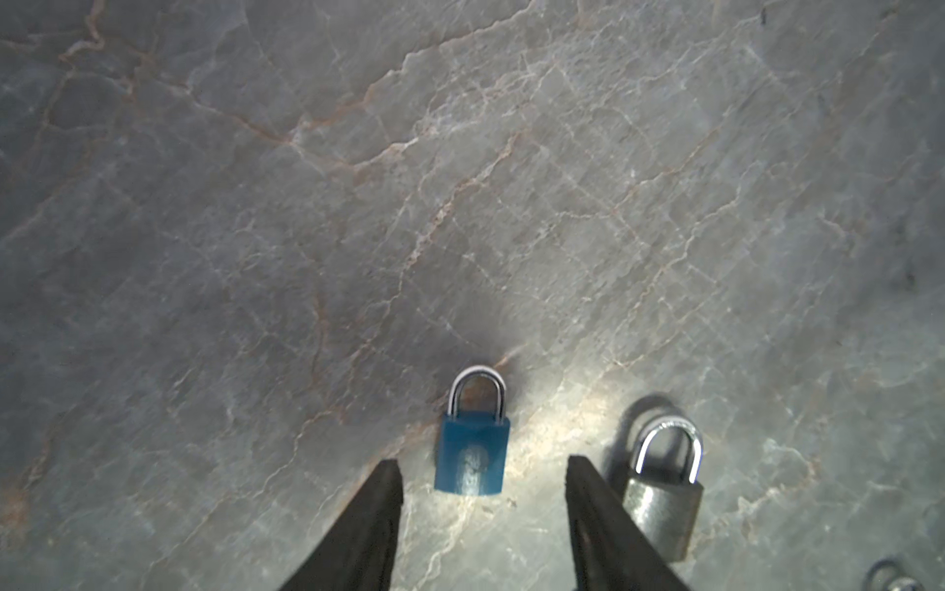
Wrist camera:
Looking from the gripper camera, is the blue padlock located at column 474, row 436 or the dark grey padlock located at column 661, row 499 the one closer to the fingertips?
=> the blue padlock
Direction check: does moving the glossy metal shackle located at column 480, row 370 to the dark grey padlock located at column 661, row 499 mean going left or right in the image?
=> right
In this photo, which way must the glossy metal shackle travel vertically to reach the dark grey padlock located at column 661, row 499: up or down?
=> down
